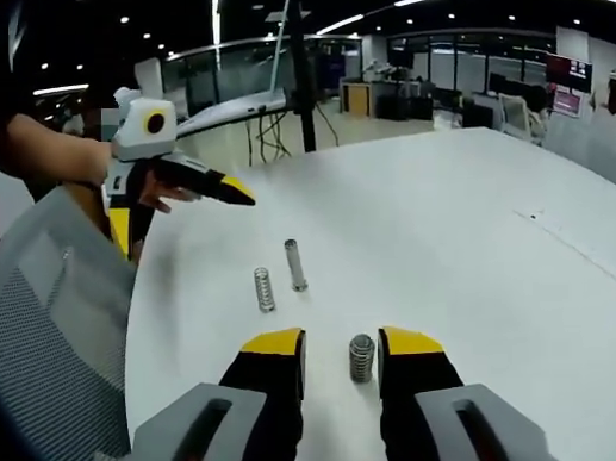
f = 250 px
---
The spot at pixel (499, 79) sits 305 cm from the camera.
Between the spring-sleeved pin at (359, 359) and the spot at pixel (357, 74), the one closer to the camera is the spring-sleeved pin at (359, 359).
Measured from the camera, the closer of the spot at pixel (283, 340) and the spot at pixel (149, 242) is the spot at pixel (283, 340).
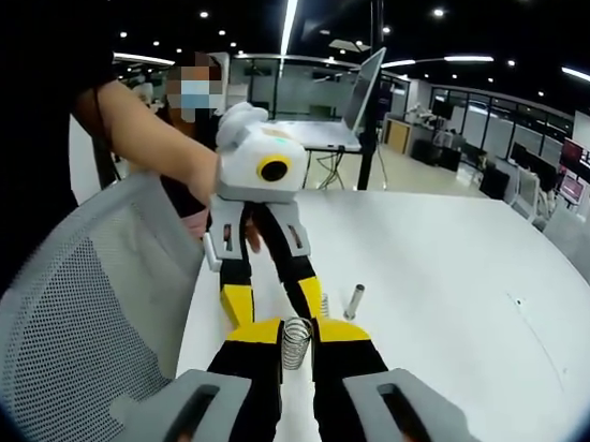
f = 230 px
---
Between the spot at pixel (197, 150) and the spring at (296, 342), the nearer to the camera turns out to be the spring at (296, 342).
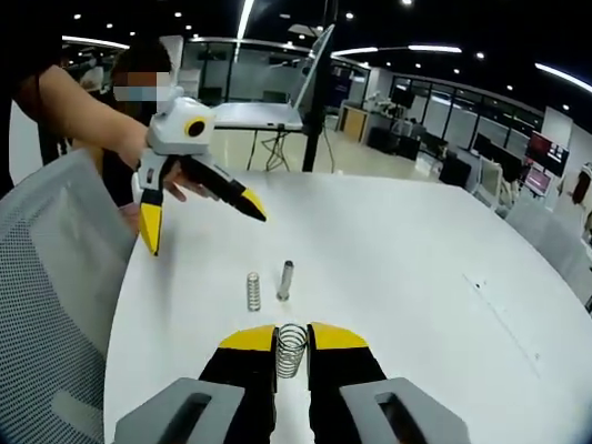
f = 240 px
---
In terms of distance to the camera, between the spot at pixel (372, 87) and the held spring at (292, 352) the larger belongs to the spot at pixel (372, 87).
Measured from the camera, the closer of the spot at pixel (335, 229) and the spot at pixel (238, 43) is the spot at pixel (335, 229).
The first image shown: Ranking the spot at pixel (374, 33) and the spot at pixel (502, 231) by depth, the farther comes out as the spot at pixel (374, 33).
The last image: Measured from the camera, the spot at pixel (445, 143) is 446 cm away.
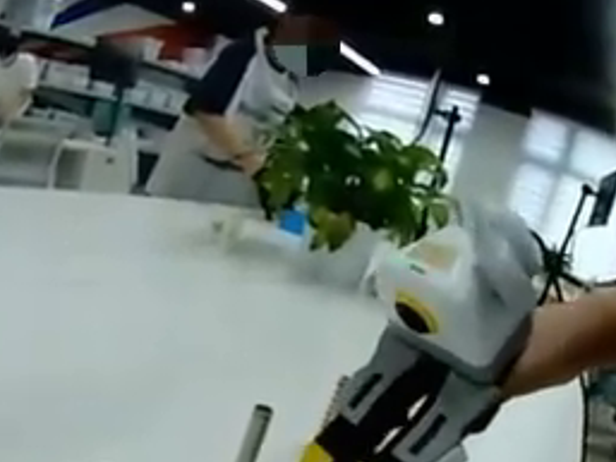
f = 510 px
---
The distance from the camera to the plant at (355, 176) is 91 cm.
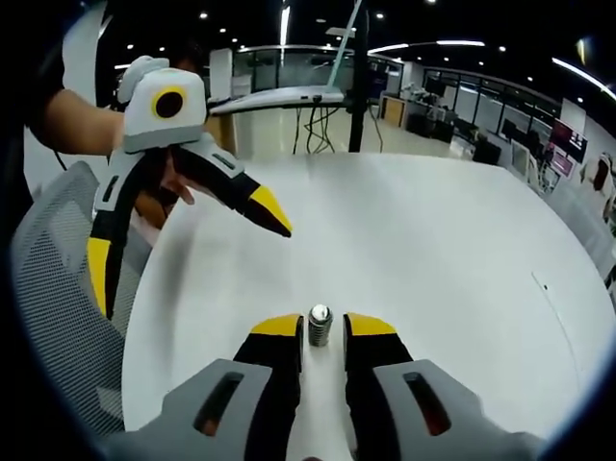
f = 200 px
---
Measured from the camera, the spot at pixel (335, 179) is 37 cm away.
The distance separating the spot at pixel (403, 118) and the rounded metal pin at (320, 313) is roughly 531 cm.
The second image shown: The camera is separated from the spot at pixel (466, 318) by 26 cm.
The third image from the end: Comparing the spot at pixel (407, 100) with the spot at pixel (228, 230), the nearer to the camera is the spot at pixel (228, 230).
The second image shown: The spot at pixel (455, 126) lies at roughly 445 cm from the camera.
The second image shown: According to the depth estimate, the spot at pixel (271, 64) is 480 cm from the camera.
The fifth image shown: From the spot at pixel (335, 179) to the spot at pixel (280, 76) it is 551 cm.
